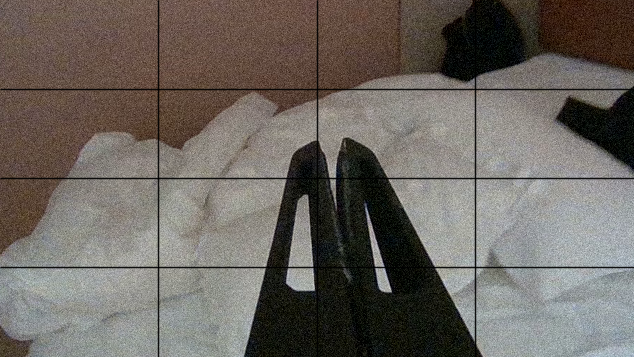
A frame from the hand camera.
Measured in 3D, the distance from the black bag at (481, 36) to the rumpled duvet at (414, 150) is 1.1 m.
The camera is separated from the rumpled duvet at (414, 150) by 1.1 m.
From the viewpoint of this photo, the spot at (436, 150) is 1.1 m away.
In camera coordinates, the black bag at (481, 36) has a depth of 1.9 m.
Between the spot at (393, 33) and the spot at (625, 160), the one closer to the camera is the spot at (625, 160).
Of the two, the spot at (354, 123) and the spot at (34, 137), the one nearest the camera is the spot at (354, 123).
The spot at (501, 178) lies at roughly 1.0 m from the camera.
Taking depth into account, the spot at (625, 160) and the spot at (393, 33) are 1.4 m apart.
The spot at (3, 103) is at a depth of 1.9 m.
